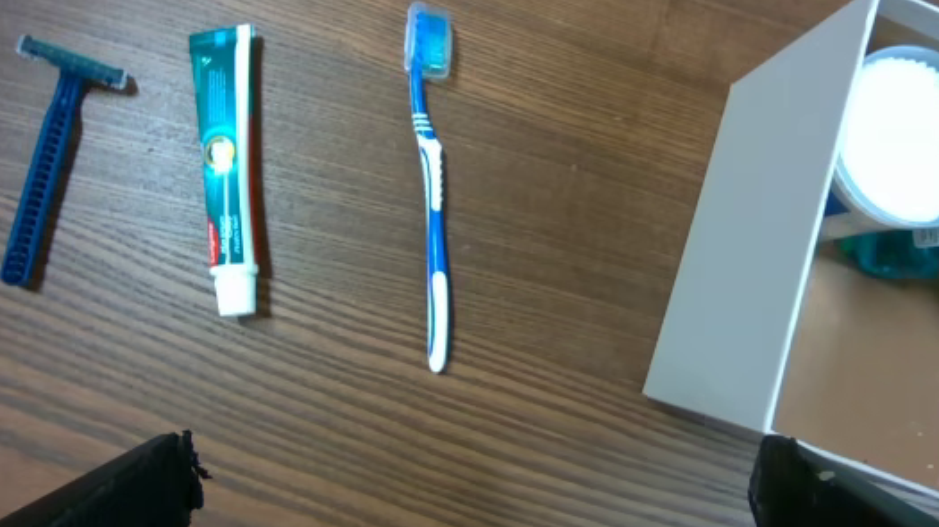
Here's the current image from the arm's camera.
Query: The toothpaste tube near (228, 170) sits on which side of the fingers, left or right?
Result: Left
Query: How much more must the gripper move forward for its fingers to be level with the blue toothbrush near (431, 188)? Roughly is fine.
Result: 20 centimetres
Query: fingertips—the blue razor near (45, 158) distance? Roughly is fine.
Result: 28 centimetres
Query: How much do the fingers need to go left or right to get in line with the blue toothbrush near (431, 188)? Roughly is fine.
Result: Left by 2 centimetres
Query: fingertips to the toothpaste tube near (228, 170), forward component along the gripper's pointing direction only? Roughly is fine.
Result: 19 centimetres
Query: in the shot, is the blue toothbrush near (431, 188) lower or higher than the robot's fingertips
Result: Higher
